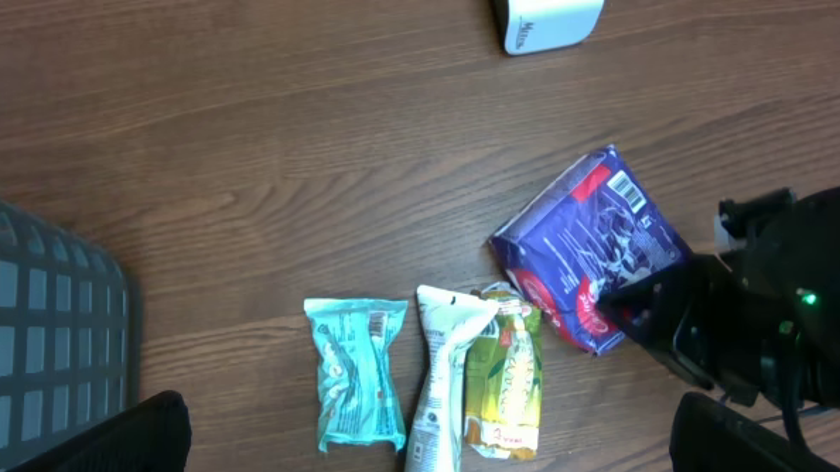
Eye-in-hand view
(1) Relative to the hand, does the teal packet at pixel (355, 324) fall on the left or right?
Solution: Left.
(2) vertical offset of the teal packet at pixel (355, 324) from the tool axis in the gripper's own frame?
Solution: Down by 14.6 centimetres.
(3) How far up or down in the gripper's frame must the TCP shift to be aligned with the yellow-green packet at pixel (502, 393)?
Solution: Down by 18.2 centimetres.
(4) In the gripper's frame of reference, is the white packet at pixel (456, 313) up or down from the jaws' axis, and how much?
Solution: Down by 12.9 centimetres.
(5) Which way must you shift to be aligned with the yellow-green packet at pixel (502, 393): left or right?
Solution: Right.
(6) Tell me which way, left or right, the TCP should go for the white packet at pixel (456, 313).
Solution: Right.
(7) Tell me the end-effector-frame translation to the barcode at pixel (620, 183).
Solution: Right by 16.2 centimetres / down by 3.9 centimetres / forward by 29.2 centimetres.
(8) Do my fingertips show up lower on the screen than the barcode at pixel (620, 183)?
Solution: Yes.
